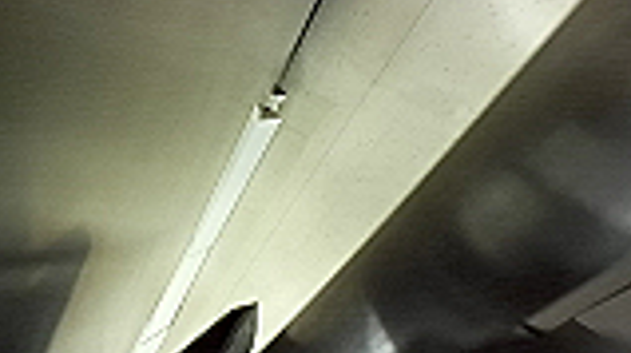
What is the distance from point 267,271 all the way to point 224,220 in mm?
211

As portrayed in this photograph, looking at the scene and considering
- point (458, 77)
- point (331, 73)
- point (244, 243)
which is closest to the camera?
point (458, 77)

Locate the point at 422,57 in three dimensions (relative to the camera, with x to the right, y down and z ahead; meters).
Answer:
(0.203, -0.226, 0.675)

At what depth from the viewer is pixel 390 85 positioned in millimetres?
714

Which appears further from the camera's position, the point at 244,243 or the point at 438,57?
the point at 244,243

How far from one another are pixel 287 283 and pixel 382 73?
63.8 cm

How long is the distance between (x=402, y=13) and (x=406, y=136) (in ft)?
0.771

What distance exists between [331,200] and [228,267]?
0.449 meters

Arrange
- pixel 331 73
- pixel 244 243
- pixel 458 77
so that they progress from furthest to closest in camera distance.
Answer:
1. pixel 244 243
2. pixel 331 73
3. pixel 458 77

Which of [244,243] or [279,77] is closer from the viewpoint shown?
[279,77]

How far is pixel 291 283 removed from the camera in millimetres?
1020

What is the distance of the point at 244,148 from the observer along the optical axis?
0.762m

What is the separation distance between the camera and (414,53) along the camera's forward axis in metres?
0.680

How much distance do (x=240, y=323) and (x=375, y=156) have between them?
70.2cm

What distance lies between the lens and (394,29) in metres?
0.686

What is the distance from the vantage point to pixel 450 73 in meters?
0.659

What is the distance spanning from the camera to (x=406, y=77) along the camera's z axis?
2.287 feet

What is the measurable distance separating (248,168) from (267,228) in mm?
201

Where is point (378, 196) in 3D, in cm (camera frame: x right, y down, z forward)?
(14.1, 4.4, 79.3)

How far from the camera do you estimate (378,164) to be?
2.537ft

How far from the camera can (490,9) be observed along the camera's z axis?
598 millimetres

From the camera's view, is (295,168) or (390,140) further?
(295,168)

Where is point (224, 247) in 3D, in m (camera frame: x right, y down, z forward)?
(-0.266, 0.209, 1.054)
